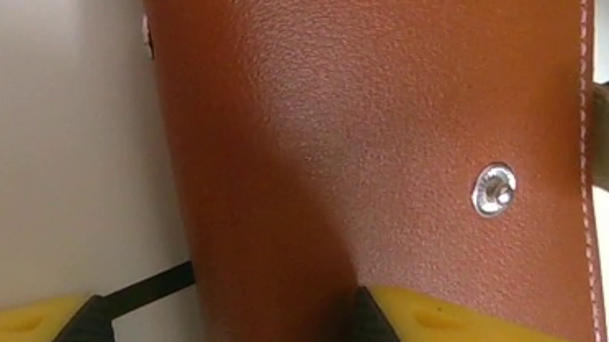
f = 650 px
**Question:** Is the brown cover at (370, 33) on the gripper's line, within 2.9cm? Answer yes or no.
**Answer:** no

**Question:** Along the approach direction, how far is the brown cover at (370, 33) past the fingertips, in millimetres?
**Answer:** roughly 8mm

